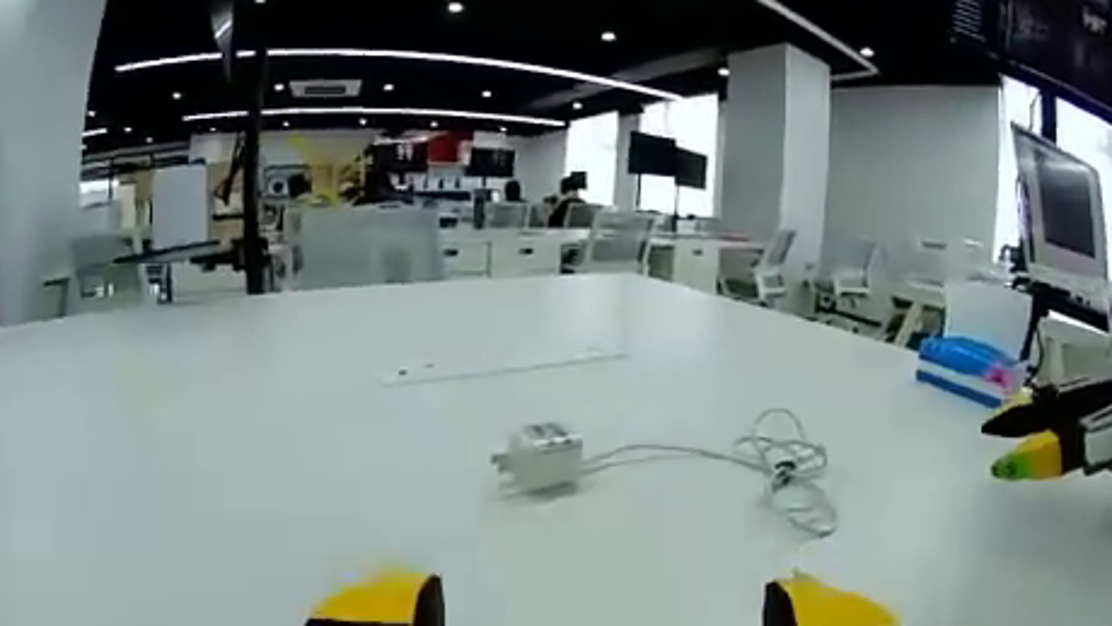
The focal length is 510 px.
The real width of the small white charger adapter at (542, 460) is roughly 5.6 cm.
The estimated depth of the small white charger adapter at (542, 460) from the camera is 31.5 cm.
